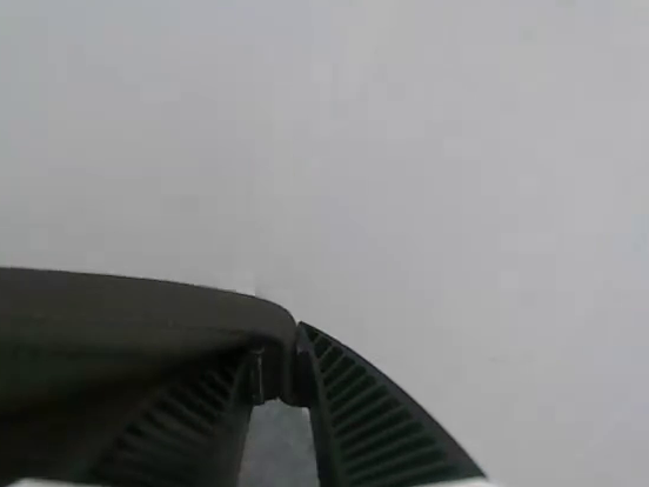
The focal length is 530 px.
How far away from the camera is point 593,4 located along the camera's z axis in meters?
0.253

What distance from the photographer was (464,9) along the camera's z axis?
0.245m

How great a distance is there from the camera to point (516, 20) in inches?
9.73

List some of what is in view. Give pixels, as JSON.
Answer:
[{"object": "shirt", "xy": [77, 339]}]

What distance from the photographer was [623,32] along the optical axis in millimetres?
254
